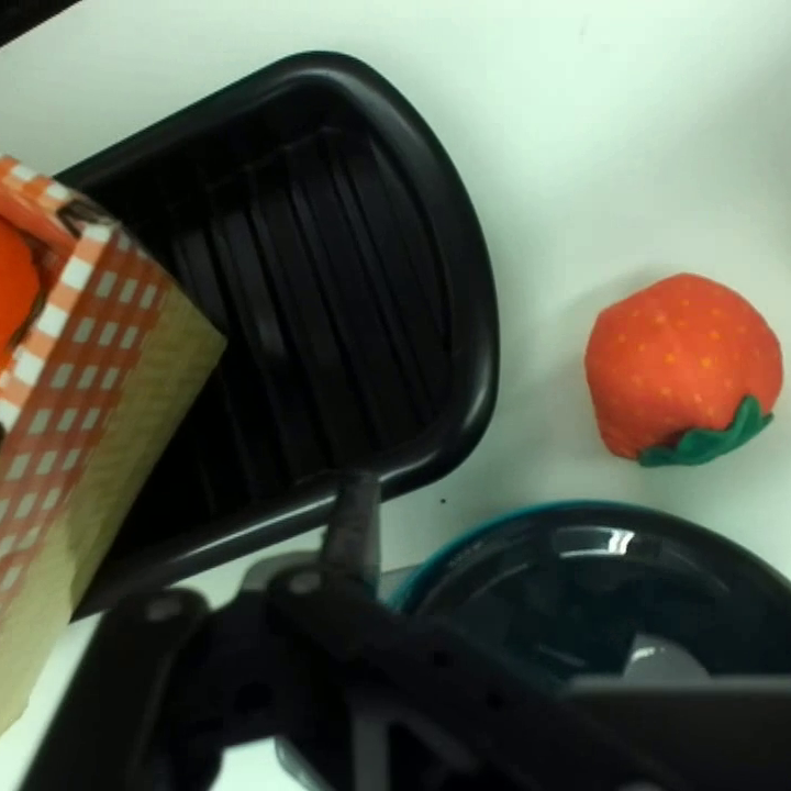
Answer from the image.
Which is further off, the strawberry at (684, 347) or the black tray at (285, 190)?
the black tray

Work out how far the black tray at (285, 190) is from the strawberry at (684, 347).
0.161 metres

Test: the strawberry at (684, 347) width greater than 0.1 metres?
nope

